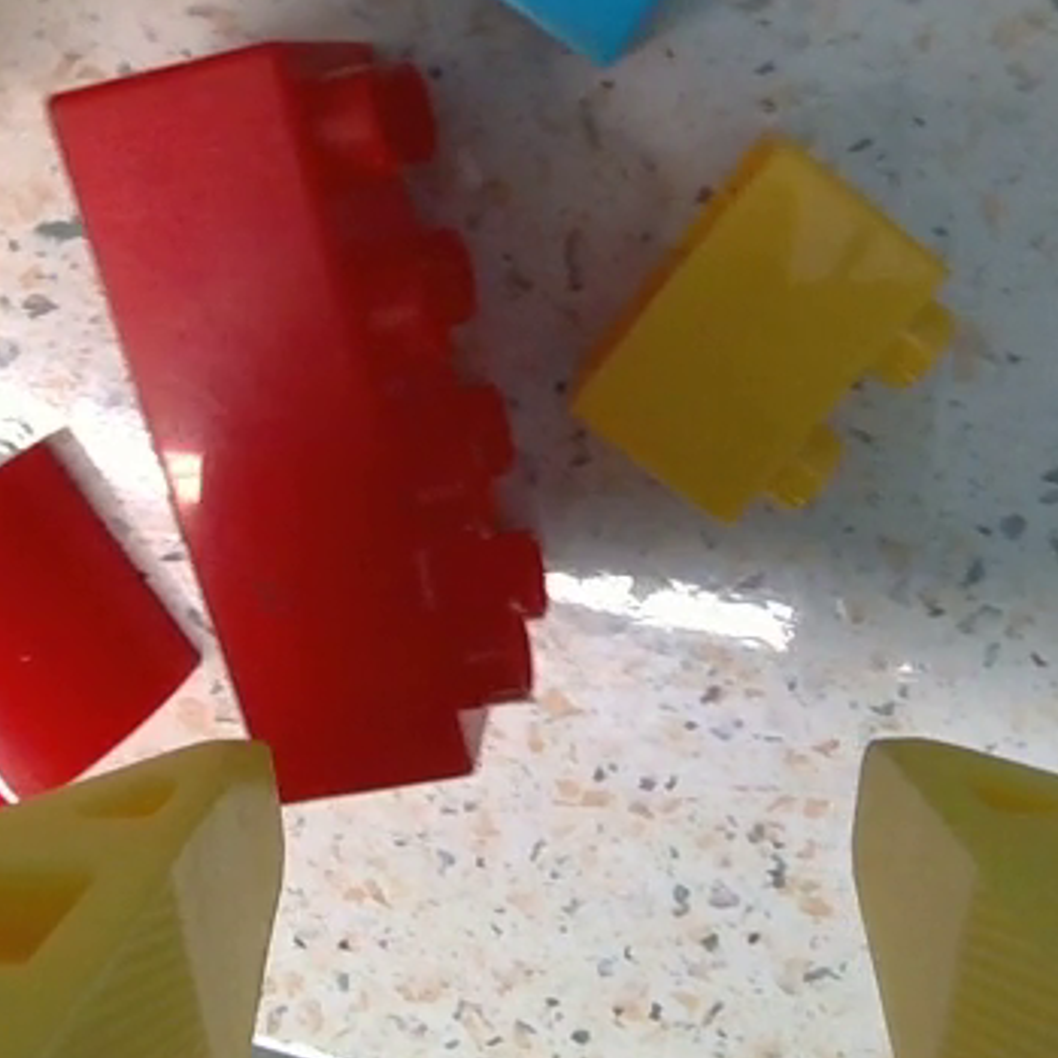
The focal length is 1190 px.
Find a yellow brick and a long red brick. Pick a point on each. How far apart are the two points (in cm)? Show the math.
Yellow brick: at (762, 322), depth ≈ 10.7 cm
Long red brick: at (316, 407), depth ≈ 9.7 cm
Gap in the image plane ≈ 3.9 cm
Depth gap = 10.7 − 9.7 = 1.0 cm
Straight-line distance = √(gap in the image plane² + depth gap²) = √(3.9² + 1.0²) = 4.0 cm
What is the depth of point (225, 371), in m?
0.097
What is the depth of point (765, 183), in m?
0.103
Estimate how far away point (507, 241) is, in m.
0.122
